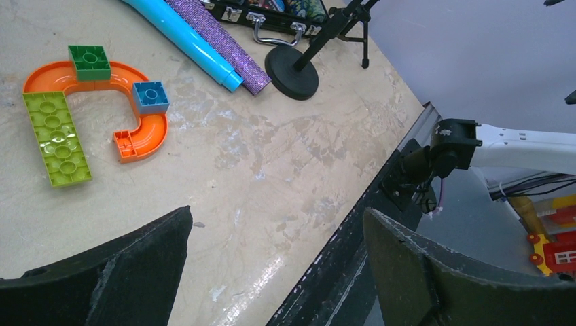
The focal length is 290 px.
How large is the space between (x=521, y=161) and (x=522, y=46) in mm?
326

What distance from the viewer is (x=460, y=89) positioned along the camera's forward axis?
0.742 metres

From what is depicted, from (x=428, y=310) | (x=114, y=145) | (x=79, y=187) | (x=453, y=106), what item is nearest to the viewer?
(x=428, y=310)

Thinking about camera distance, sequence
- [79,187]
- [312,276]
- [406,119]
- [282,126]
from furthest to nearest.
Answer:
[406,119]
[282,126]
[312,276]
[79,187]

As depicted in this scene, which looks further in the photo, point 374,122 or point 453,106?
point 453,106

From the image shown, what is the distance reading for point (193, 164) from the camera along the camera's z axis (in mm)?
369

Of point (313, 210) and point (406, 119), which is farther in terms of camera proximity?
point (406, 119)

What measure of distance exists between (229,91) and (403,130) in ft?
1.414

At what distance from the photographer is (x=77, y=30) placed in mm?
352

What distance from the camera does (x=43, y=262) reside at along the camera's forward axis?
10.11 inches

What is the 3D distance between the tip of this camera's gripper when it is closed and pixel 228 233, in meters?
0.231

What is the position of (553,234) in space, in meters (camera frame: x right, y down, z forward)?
(0.749, 0.198, 0.829)

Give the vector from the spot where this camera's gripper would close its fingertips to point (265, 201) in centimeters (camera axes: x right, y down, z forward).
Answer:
(-2.9, 2.5, 25.8)

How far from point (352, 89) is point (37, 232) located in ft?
1.854

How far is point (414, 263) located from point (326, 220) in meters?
0.369

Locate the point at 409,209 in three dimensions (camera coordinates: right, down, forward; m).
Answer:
(0.227, 0.085, 0.563)

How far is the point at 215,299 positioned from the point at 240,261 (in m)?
0.051

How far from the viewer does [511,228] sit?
0.778m

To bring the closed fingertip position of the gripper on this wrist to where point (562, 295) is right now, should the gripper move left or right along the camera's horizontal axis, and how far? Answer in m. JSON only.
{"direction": "right", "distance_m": 0.048}

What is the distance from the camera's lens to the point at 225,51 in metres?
0.430

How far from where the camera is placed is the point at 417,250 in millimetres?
90

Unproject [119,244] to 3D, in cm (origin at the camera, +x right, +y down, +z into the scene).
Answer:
(-5.6, 2.5, 9.4)

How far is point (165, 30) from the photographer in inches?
15.67

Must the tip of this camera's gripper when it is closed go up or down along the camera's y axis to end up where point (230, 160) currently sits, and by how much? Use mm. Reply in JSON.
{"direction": "up", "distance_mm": 31}

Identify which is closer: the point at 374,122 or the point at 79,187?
the point at 79,187

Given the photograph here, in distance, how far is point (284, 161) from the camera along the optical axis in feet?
1.480

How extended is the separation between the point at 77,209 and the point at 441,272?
1.076ft
